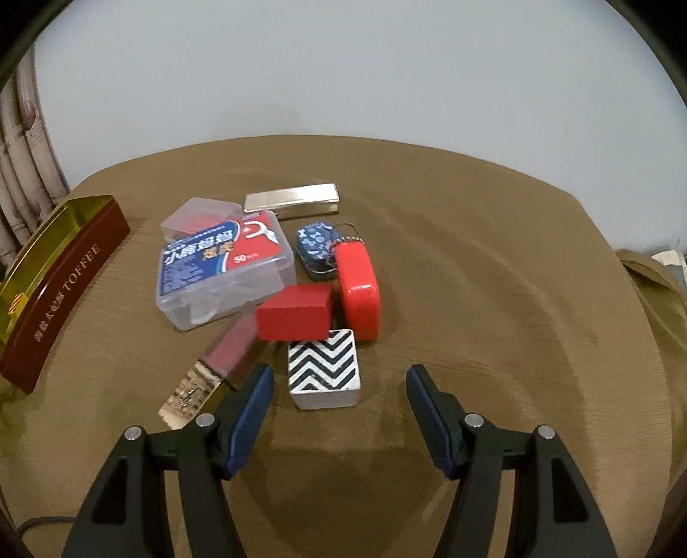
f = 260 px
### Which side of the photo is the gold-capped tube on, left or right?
left

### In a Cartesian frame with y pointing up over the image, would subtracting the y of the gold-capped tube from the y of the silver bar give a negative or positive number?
positive

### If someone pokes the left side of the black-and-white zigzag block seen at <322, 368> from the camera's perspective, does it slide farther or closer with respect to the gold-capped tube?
farther

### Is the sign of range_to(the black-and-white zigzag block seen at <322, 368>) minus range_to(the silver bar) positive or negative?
negative

